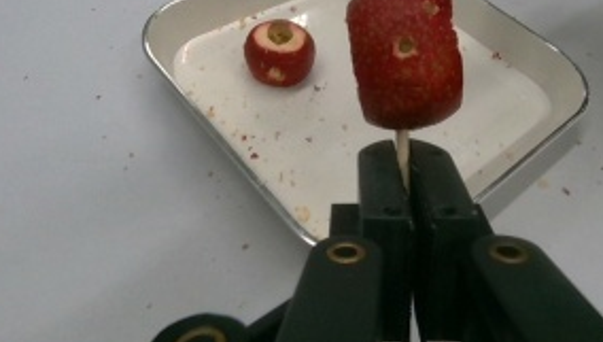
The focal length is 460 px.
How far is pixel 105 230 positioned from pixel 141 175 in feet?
0.077

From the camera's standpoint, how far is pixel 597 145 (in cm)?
18.9

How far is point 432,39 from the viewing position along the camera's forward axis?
82 mm

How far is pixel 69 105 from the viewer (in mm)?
193

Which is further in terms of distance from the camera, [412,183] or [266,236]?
[266,236]

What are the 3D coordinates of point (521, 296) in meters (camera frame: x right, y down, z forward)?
(0.029, 0.017, 0.058)

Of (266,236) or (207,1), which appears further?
(207,1)

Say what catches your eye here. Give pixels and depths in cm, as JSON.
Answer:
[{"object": "red cored fruit", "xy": [406, 54], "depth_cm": 8.2}, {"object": "tray", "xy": [548, 71], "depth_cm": 20.1}]

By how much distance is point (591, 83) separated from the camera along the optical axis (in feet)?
0.699

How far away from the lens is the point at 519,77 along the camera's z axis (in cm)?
20.8

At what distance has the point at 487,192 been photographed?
0.152m

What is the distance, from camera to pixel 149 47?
0.616 feet

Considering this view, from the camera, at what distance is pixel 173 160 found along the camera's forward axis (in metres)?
0.179

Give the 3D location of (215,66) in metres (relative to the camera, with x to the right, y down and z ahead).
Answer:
(-0.037, -0.046, 0.205)

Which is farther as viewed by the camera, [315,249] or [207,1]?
[207,1]

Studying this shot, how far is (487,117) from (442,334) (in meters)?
0.139

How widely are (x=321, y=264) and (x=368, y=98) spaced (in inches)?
1.39

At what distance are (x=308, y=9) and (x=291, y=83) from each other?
0.058 m
